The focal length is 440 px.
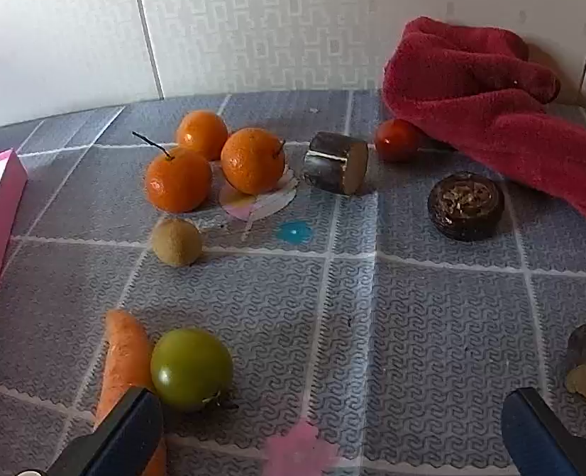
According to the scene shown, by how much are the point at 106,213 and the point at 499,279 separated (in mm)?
244

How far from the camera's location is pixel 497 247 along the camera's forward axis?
22.0 cm

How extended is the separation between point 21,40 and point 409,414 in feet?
1.55

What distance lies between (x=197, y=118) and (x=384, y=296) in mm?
174

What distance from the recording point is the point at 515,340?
17.9cm

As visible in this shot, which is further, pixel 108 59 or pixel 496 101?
pixel 108 59

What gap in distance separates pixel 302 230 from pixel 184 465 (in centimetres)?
13.8

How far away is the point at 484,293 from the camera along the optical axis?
0.20 metres

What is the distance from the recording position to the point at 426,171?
272 millimetres

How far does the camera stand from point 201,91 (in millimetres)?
390

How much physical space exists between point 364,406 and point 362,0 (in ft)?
0.98

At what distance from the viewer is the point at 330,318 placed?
19.9 centimetres

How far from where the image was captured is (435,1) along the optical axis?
0.986ft

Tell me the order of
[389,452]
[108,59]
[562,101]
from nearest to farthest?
[389,452] < [562,101] < [108,59]

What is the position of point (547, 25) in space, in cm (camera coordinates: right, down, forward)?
(21.0, -18.5, 29.3)

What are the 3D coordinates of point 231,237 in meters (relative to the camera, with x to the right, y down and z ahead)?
(-0.035, -0.001, 0.245)

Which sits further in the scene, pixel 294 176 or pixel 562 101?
pixel 562 101

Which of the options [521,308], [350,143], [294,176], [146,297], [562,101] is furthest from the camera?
[562,101]

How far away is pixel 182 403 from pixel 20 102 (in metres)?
0.42

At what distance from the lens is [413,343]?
184 mm

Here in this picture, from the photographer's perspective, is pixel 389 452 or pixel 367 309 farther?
pixel 367 309

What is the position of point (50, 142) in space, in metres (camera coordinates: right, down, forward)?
(-0.230, -0.092, 0.362)

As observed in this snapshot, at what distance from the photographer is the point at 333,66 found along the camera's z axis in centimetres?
35.7
